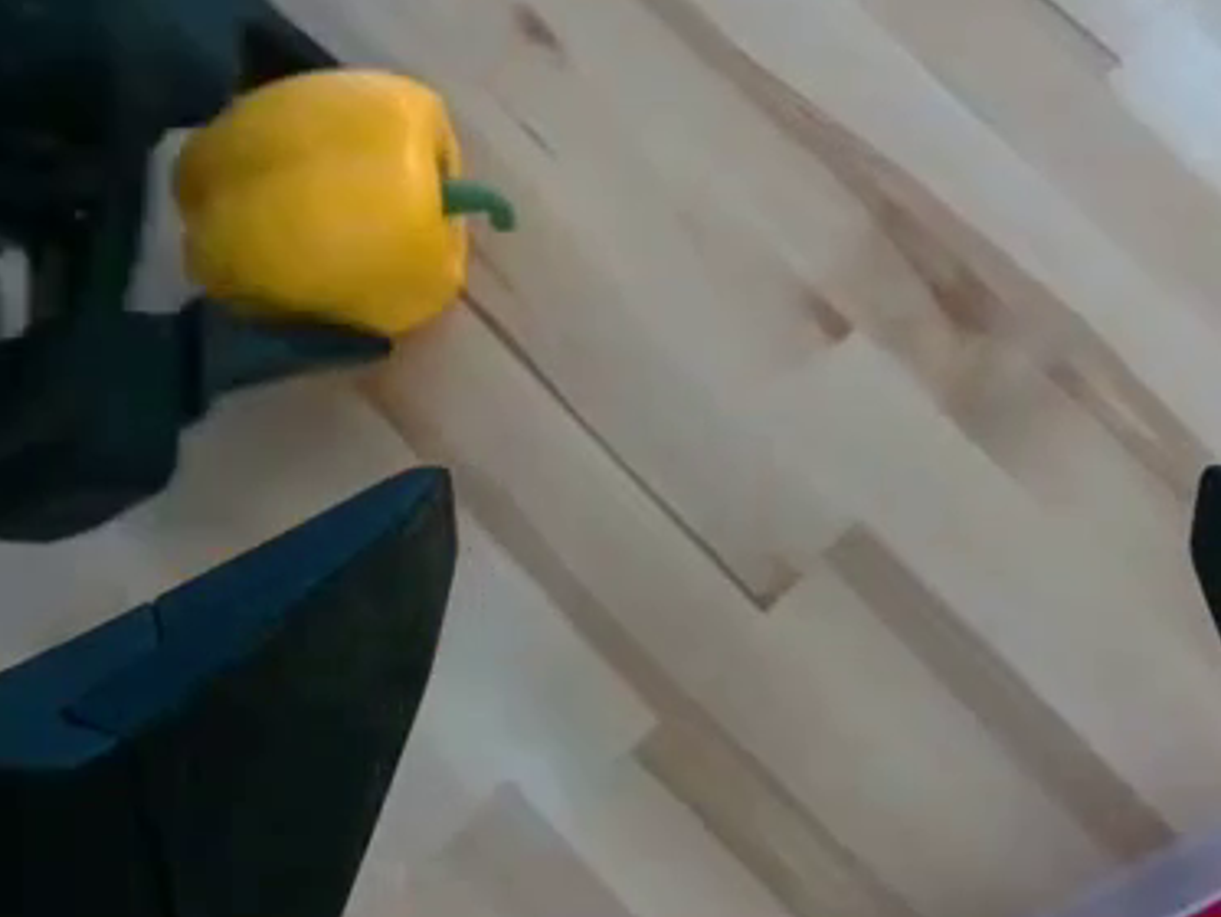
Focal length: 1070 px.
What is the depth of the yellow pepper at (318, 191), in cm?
28.8
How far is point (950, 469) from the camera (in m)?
0.35
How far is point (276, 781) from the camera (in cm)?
7.4
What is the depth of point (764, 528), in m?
0.34
